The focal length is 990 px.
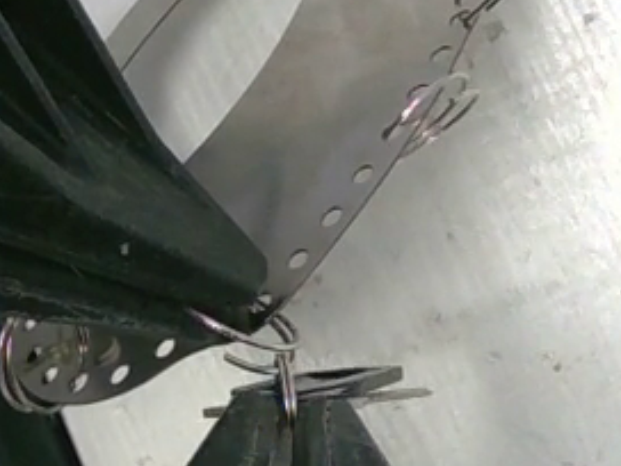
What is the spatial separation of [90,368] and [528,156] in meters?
0.129

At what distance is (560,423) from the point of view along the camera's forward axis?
24.5cm

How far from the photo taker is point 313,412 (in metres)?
0.128

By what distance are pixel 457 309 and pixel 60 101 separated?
136 millimetres

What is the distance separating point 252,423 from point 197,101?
16.0cm

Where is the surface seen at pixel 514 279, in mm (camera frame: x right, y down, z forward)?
(51, 12, 250)

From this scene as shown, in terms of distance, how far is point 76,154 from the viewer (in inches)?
5.27

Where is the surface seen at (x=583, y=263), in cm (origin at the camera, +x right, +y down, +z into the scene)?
(6.8, 0.8, 24.6)

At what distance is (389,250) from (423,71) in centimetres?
9.4

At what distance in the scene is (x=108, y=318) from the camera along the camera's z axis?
0.140m

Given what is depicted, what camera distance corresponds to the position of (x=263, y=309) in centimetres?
16.6

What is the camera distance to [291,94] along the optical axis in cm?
16.9

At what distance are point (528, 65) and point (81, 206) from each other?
15.8cm

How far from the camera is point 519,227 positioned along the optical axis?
25.0 cm

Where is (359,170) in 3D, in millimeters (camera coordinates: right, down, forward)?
(8, -11, 172)

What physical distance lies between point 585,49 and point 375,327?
8.8cm

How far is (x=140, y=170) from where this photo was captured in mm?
149

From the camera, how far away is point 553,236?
0.248 metres
